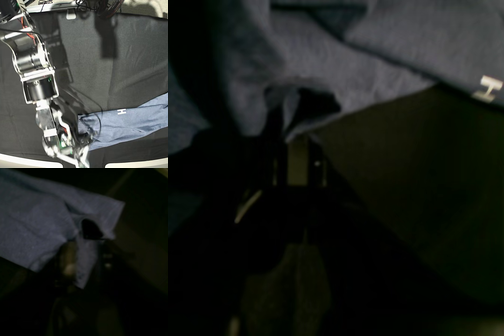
1. Pixel [459, 100] vs pixel [380, 158]: is the first one farther from the camera? (yes/no)
Yes.
2. Could you estimate how far pixel [381, 172] is from the camera?
16.9 cm.
3. What is the Euclidean distance between pixel [381, 172] and pixel [327, 138]?
4.5 cm.
4. quick check: pixel [340, 129] or pixel [404, 131] closer to cam?
Pixel [340, 129].
5. Find the real distance, not the image one, between pixel [172, 114] and pixel [340, 129].
9.1 cm.
6. Which is more close to camera, pixel [172, 114] or pixel [327, 138]?
Pixel [172, 114].
7. If you stretched a string from pixel [459, 100] straight to pixel [404, 131], how long would it be?
7.6 cm.
